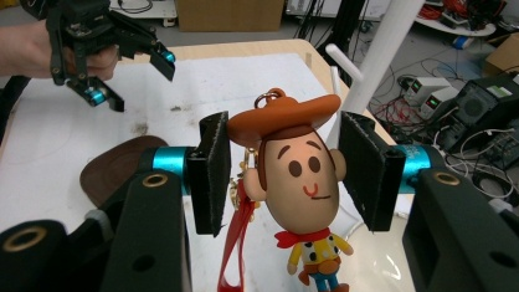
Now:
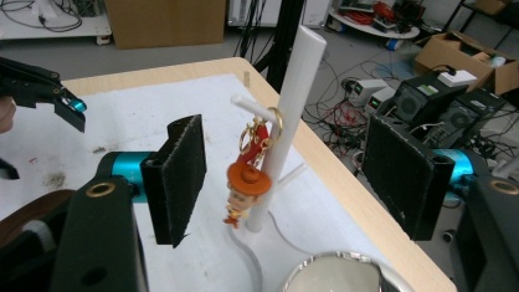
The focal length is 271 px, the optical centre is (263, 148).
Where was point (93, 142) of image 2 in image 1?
[171, 101]
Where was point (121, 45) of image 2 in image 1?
[184, 28]
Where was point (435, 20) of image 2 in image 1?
[517, 17]
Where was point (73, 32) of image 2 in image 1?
[144, 14]
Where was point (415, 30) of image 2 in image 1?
[490, 27]
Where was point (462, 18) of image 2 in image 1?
out of view
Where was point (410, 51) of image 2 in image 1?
[480, 51]
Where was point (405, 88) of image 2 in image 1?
[471, 89]
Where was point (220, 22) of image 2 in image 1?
[278, 11]
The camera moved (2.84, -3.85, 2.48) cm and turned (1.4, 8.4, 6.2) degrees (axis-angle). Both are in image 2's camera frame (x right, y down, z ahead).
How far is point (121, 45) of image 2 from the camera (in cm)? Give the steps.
Match in image 1: (184, 28)
Lens distortion: small
Without the rotation = (184, 28) rotated by (-1.4, -8.4, -6.2) degrees = (127, 41)
Parallax in x = 127 - 121 = 6 px, too small to triangulate
Estimated depth: about 173.9 cm
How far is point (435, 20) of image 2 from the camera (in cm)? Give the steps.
Match in image 1: (517, 17)
Lens distortion: small
Without the rotation = (517, 17) rotated by (-1.4, -8.4, -6.2) degrees = (436, 17)
Parallax in y = 17 - 20 = -3 px, too small to triangulate
Estimated depth: about 275.5 cm
